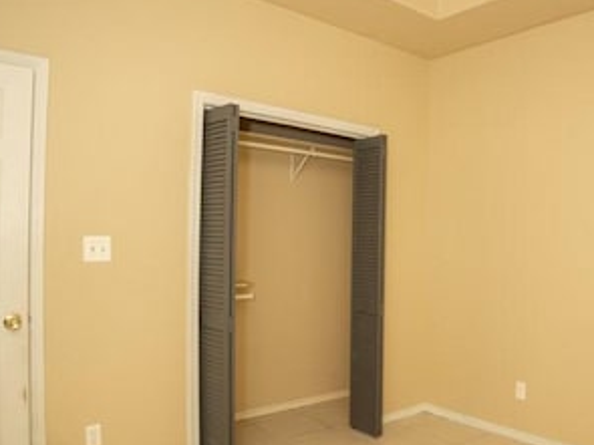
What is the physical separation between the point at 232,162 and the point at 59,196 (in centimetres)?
81

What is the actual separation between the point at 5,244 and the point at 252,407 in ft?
6.92

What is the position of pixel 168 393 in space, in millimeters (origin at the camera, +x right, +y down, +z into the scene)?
(-663, 944, 3014)

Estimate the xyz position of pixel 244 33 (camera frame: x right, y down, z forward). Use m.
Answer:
(-0.27, -1.11, 3.28)

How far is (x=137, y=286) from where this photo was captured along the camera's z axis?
2.96 meters

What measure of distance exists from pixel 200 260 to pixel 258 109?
3.15 feet

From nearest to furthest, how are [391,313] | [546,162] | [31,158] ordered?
[31,158] → [546,162] → [391,313]

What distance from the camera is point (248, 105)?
3.26 meters

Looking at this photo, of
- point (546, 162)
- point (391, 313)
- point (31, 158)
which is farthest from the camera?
point (391, 313)

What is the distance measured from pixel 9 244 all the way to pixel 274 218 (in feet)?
6.05

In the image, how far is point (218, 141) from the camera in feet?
9.97

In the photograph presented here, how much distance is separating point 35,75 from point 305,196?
6.63 ft

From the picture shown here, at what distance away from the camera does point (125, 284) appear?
2.93 meters

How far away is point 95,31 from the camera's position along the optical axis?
9.48ft

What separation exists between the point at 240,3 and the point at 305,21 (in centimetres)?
45

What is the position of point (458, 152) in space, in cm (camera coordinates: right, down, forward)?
(125, -53, 387)

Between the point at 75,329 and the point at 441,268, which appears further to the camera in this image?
the point at 441,268

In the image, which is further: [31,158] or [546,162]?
[546,162]

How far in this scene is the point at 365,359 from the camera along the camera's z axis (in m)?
3.61

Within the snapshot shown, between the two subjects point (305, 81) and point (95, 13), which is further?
point (305, 81)

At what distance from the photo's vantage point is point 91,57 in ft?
9.43

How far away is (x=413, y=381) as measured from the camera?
397 centimetres

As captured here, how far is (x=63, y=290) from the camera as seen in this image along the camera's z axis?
9.11 ft
